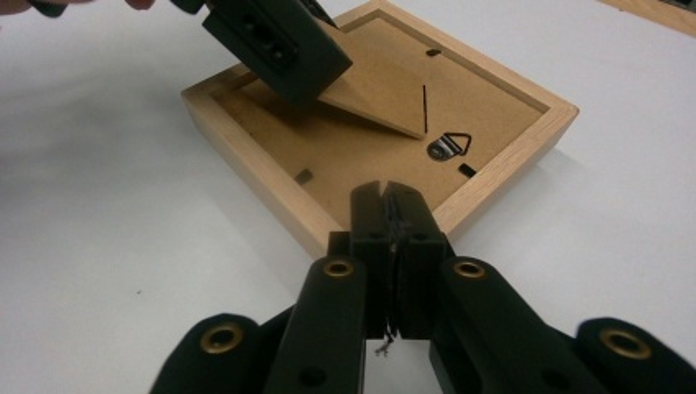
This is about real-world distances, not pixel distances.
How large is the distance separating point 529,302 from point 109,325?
15.0cm

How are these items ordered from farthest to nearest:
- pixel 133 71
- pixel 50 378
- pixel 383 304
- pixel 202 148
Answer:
pixel 133 71, pixel 202 148, pixel 50 378, pixel 383 304

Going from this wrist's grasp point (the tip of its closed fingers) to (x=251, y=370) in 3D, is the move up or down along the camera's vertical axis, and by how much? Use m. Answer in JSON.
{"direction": "down", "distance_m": 0.018}

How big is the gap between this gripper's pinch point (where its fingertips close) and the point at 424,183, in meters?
0.03

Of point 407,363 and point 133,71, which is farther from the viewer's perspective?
point 133,71

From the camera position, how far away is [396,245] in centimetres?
7.4

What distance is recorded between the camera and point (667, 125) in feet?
0.63

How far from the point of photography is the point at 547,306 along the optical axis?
13.1 centimetres

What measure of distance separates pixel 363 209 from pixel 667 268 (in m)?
0.14

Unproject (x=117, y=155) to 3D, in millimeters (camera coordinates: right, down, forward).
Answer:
(-109, -20, 168)

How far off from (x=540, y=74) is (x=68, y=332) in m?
0.26

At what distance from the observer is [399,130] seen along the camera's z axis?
0.14 meters

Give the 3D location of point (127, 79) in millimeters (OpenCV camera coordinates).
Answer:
(-125, -66, 201)

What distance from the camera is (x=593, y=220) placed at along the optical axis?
0.504ft

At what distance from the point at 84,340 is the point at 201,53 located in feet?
0.55

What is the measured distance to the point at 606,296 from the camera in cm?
13.4

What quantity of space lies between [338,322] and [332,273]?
0.52 inches

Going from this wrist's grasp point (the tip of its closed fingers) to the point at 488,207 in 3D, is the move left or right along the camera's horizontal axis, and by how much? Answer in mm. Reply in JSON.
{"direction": "right", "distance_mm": 42}

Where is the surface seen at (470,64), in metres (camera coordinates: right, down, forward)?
(0.057, -0.061, 0.165)

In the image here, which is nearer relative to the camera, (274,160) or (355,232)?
(355,232)

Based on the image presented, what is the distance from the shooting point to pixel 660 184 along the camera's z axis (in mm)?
167

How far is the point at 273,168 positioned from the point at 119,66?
0.15m

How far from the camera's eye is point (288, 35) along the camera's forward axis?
0.328 feet

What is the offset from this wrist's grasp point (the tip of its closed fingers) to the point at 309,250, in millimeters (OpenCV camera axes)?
(-21, 11, 3)

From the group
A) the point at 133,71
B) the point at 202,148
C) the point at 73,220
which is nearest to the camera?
the point at 73,220

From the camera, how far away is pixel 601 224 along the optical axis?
0.15m
